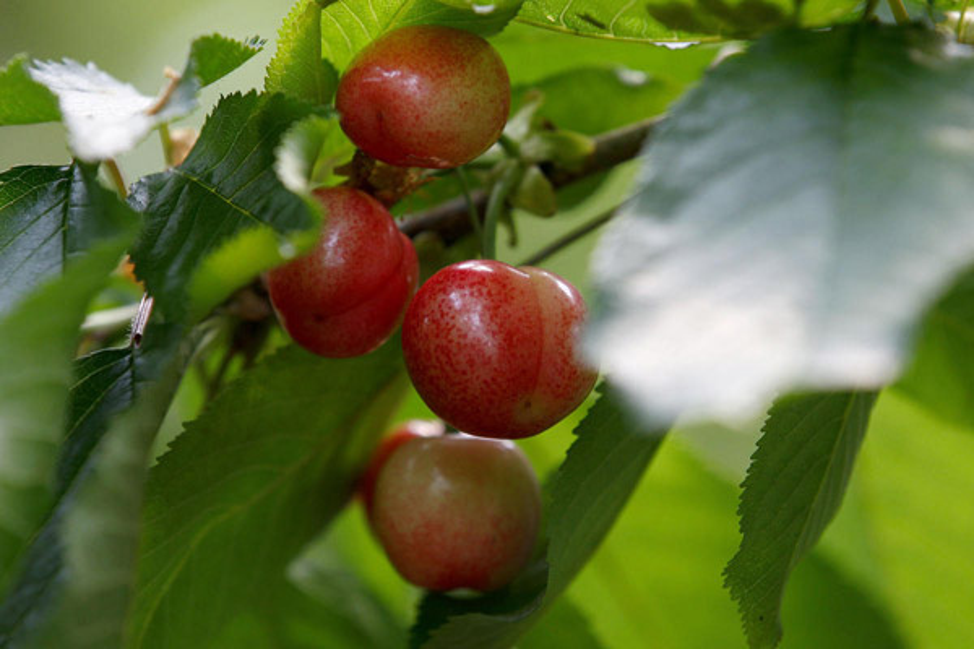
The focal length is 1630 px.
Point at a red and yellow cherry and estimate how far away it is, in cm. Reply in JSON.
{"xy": [497, 348], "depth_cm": 17.7}
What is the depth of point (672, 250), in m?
0.136
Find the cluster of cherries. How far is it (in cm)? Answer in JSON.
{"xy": [448, 318], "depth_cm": 17.7}
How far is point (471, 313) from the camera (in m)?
0.177
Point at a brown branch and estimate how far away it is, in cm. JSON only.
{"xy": [598, 161], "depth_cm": 23.2}
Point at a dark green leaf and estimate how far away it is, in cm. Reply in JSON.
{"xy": [221, 210], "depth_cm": 17.0}
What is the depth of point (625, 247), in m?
0.137
